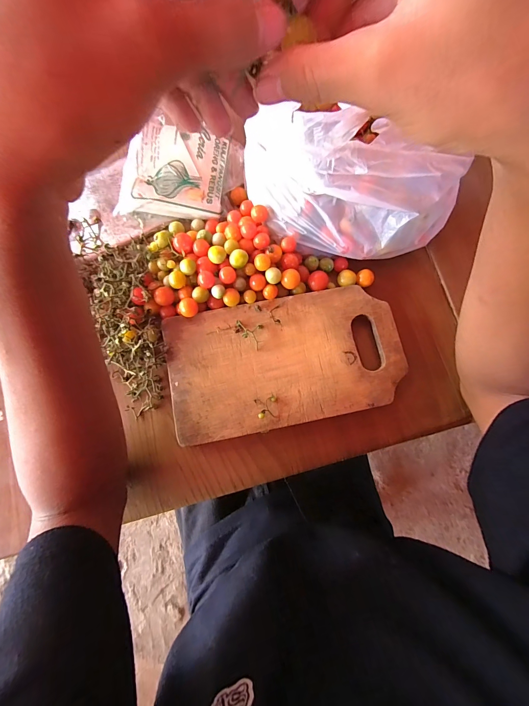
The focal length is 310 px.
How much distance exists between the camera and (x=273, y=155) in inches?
13.02

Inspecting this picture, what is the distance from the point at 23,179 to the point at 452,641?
33.2cm

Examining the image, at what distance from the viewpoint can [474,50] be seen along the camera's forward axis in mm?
96

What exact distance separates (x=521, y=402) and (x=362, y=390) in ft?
0.411

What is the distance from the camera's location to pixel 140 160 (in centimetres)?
34.0

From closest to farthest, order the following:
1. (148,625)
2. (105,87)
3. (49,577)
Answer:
(105,87)
(49,577)
(148,625)

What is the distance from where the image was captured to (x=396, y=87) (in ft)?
0.361

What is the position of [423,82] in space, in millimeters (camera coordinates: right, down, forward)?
(55, -94, 106)

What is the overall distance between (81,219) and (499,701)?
0.514m

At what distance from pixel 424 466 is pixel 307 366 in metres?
0.946

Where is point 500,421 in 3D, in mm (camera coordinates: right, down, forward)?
(195, 57, 252)

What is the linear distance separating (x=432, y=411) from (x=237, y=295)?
0.246 meters

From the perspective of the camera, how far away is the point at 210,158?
348mm

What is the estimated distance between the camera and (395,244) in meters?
0.321

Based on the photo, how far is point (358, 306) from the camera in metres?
0.336

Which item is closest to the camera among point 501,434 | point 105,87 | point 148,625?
point 105,87

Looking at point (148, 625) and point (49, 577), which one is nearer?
point (49, 577)

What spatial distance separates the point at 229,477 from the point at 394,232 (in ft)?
0.982

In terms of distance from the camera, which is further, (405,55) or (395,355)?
(395,355)

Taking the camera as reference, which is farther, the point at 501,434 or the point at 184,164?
the point at 184,164

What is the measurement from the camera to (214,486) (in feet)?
1.006

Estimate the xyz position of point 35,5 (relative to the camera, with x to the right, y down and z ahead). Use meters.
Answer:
(-0.066, -0.100, 0.088)

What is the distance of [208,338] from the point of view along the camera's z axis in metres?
0.322
